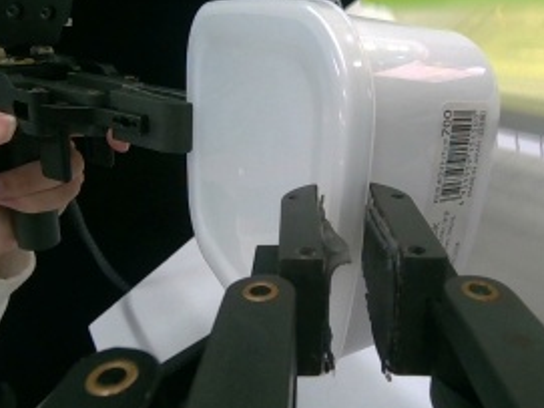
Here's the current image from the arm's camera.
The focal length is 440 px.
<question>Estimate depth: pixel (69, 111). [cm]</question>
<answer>20.4 cm from the camera.</answer>
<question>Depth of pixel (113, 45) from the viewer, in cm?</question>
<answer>113.6 cm from the camera.</answer>
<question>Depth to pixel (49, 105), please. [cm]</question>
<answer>I'd estimate 20.1 cm.</answer>
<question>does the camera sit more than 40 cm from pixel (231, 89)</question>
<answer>no</answer>
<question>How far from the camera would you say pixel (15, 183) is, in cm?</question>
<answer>Its depth is about 24.3 cm.</answer>
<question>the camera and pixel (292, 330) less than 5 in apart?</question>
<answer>yes</answer>
